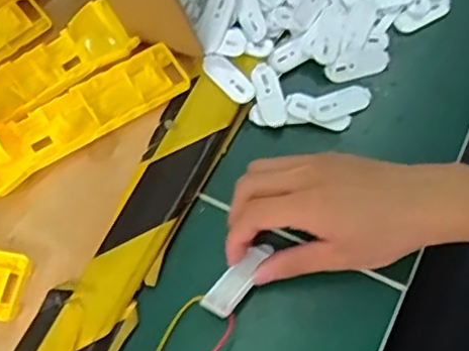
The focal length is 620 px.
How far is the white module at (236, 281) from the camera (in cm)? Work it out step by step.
Opposite edges: (266, 244), (212, 314)
True span ≈ 5.9 cm
Span in pixels = √((266 − 212)² + (314 − 244)²) = 88 px
Distance = focal length × true span / span in pixels = 620 × 5.9 / 88 = 41.6 cm
